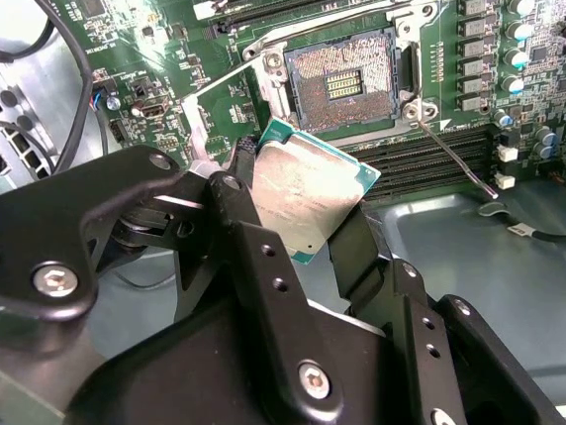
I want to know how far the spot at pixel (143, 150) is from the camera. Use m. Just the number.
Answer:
0.109
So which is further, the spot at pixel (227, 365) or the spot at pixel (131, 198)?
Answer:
spot at pixel (131, 198)
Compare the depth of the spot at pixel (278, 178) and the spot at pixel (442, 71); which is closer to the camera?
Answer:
spot at pixel (278, 178)
